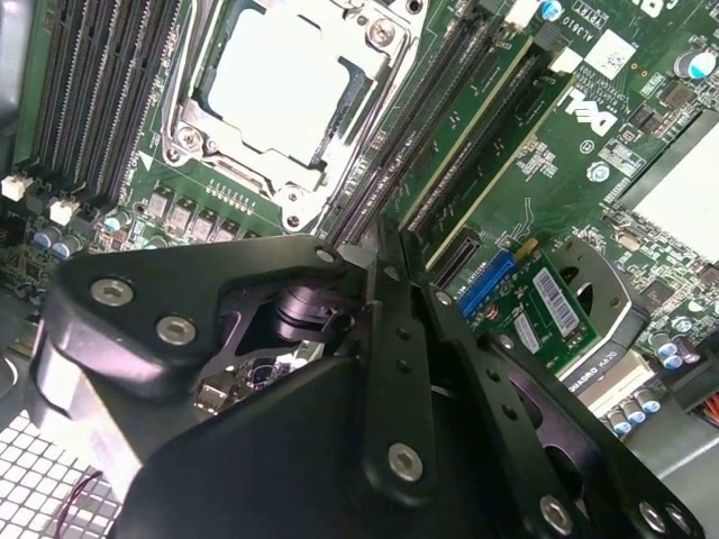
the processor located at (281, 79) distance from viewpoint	15.8 cm
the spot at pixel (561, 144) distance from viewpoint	16.9 cm
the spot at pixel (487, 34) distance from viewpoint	15.0 cm
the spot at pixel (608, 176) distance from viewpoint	17.3 cm
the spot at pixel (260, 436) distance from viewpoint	6.6 cm
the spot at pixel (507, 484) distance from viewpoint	6.9 cm
